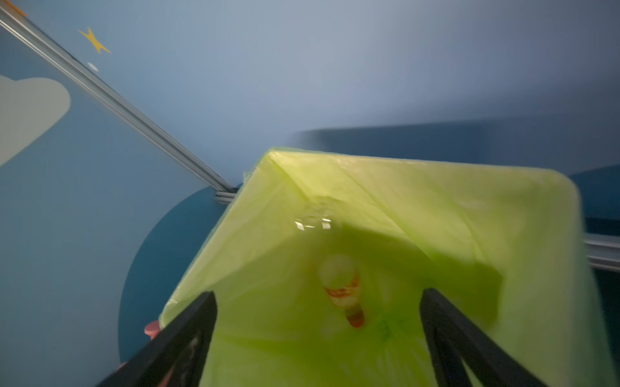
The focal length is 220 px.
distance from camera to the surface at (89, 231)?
It's 52.4 cm away.

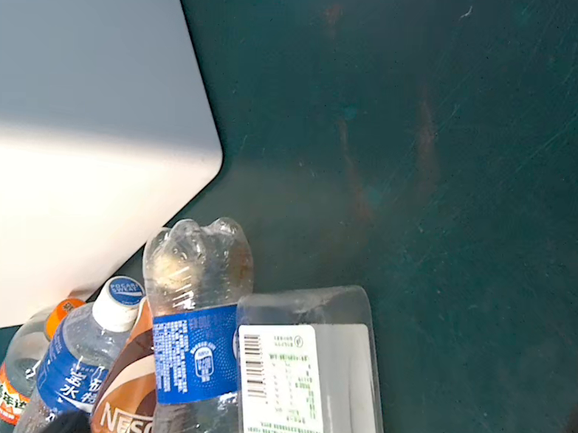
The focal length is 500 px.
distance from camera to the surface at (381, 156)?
It's 25.4 cm away.

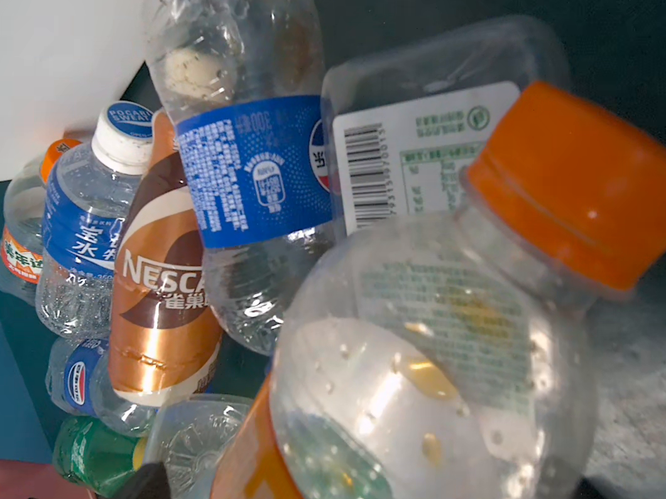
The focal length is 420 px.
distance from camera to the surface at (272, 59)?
It's 13.4 cm away.

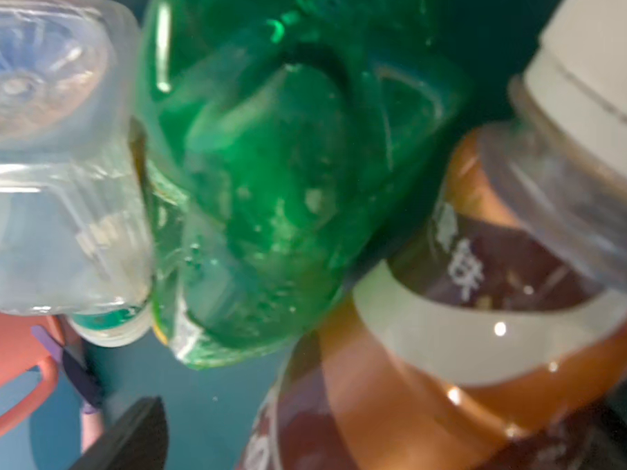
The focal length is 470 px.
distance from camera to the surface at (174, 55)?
It's 6.5 cm away.

